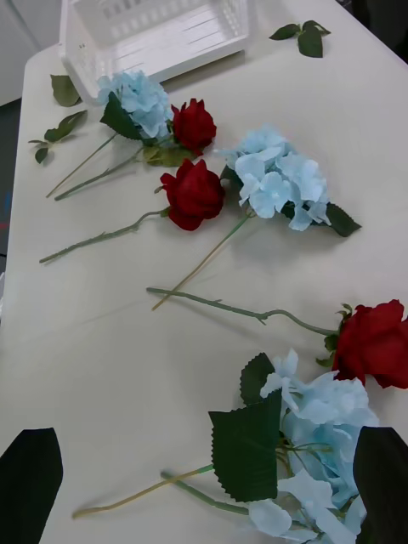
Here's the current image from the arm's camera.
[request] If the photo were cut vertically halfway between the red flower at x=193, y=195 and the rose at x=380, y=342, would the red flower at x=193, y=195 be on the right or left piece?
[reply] left
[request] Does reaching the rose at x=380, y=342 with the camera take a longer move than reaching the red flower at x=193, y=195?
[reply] no
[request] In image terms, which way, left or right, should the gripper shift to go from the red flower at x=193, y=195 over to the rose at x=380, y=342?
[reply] right
